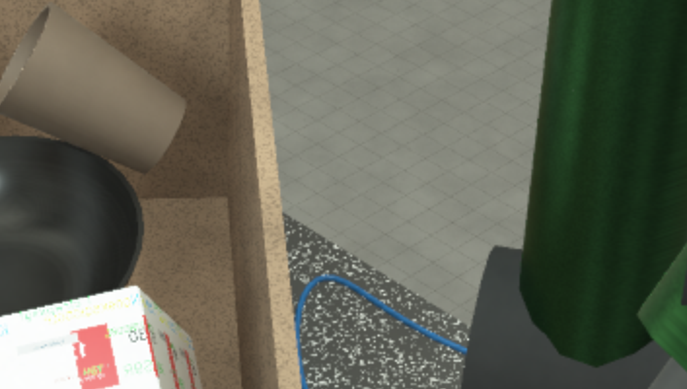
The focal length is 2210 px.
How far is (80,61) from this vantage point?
1.141m

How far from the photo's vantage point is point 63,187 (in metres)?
1.188

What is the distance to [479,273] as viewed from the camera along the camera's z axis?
275.2 cm

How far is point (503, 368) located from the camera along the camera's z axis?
3.075ft

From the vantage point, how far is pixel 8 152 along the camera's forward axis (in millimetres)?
1195
